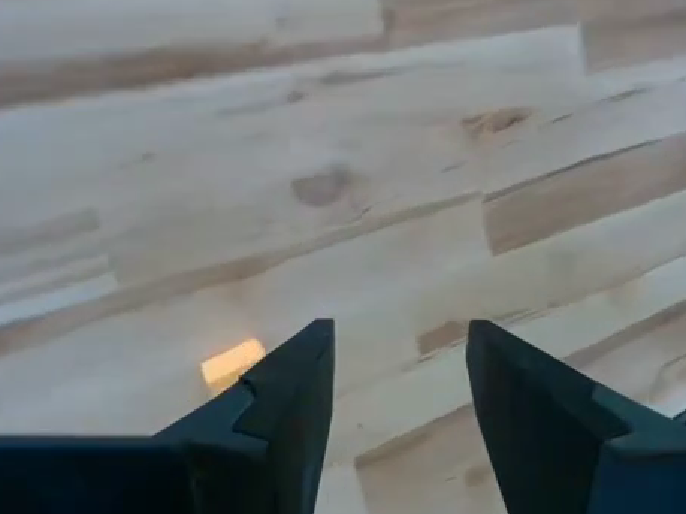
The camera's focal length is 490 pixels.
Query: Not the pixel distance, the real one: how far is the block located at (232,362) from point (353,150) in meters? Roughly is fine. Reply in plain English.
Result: Estimated: 0.13m.
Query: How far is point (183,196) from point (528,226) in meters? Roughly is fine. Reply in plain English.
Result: Approximately 0.21m.
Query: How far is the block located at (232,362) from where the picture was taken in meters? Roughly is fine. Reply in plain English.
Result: It's 0.25m away.
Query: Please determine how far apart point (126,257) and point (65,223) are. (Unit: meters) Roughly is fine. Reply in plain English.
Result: 0.03m or so.
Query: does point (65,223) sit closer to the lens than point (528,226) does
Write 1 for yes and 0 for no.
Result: 1
